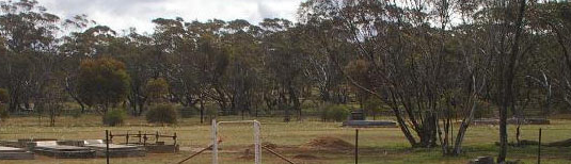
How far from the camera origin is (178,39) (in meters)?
79.5

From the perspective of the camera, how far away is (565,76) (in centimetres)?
4105

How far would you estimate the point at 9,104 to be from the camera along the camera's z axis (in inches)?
2887

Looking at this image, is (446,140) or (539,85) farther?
(539,85)

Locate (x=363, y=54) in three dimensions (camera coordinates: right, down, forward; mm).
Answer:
(3181, -1112, 34111)

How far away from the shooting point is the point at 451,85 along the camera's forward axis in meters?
35.1

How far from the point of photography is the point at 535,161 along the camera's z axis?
2396 centimetres

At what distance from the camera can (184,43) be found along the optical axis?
77.3 metres

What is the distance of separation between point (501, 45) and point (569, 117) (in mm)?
45381

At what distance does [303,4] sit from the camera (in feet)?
111

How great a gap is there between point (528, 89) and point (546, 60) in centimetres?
1547

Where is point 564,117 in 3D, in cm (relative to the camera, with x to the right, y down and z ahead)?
(2236, 287, 6742)

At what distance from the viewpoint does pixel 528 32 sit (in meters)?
30.3

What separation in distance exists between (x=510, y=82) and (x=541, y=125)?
104 ft

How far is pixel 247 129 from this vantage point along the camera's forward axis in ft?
154

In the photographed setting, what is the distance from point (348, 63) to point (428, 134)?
60.7 ft

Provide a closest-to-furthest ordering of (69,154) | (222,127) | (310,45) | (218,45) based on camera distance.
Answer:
(69,154) < (310,45) < (222,127) < (218,45)

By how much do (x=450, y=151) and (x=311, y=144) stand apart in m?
6.31

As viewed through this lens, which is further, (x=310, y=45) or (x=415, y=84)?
(x=310, y=45)

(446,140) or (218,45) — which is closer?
(446,140)

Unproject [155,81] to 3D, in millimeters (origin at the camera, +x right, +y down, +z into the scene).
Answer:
(-10949, -44, 69765)

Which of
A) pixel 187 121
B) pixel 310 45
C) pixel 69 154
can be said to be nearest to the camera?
pixel 69 154

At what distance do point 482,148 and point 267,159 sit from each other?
10.2m
